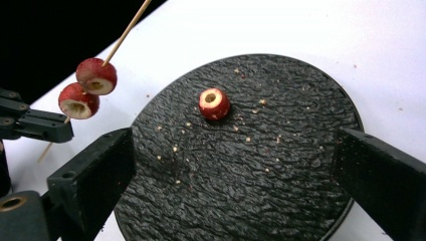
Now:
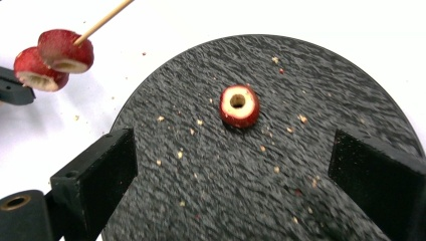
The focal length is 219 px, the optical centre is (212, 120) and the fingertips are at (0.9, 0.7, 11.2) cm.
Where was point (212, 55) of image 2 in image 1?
[193, 79]
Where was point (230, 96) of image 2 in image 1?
[205, 96]
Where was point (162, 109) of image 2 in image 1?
[160, 122]
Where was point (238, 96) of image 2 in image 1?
[211, 94]
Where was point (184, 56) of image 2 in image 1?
[173, 85]
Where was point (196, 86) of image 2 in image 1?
[184, 102]
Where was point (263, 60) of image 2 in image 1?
[229, 73]
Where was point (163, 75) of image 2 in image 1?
[159, 100]
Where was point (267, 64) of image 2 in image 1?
[232, 75]
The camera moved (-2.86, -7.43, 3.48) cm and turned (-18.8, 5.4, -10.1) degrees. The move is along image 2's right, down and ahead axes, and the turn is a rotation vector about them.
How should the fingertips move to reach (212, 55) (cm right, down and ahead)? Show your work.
Same point in image 1: (193, 79)
Lens distortion: small
Without the rotation = (193, 79) rotated by (18.8, -5.4, 10.1) degrees = (184, -9)
Parallax in y = -9 - 55 = -64 px
Pixels from centre = -9 - 120 = -129 px
Depth = (focal length × move down - pixels from centre × move ahead) / parallax = (219 × (-7.43) - (-129) × 3.48) / (-64) = (-1627.17 - (-448.92)) / (-64) = -1178.25 / (-64) = 18.4 cm
Right of the camera = (x - centre x) × depth / focal length = (212 - 212) × 18.4 / 219 = 0.0 cm
Down from the camera = (y - centre y) × depth / focal length = (55 - 120) × 18.4 / 219 = -5.5 cm
From the fingertips = (right, down, depth) - fingertips = (0.0, -5.5, 18.4) - (0.9, 0.7, 11.2) = (-0.9, -6.2, 7.2) cm
Between the fingers? no
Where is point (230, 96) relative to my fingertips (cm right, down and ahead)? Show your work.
Same point in image 1: (205, 96)
Lens distortion: small
Without the rotation = (205, 96) rotated by (18.8, -5.4, 10.1) degrees = (194, 15)
Parallax in y = 15 - 96 = -81 px
Pixels from centre = 15 - 120 = -105 px
Depth = (focal length × move down - pixels from centre × move ahead) / parallax = (219 × (-7.43) - (-105) × 3.48) / (-81) = (-1627.17 - (-365.4)) / (-81) = -1261.77 / (-81) = 15.6 cm
Right of the camera = (x - centre x) × depth / focal length = (230 - 212) × 15.6 / 219 = 1.3 cm
Down from the camera = (y - centre y) × depth / focal length = (96 - 120) × 15.6 / 219 = -1.7 cm
From the fingertips = (right, down, depth) - fingertips = (1.3, -1.7, 15.6) - (0.9, 0.7, 11.2) = (0.4, -2.4, 4.4) cm
Between the fingers? no
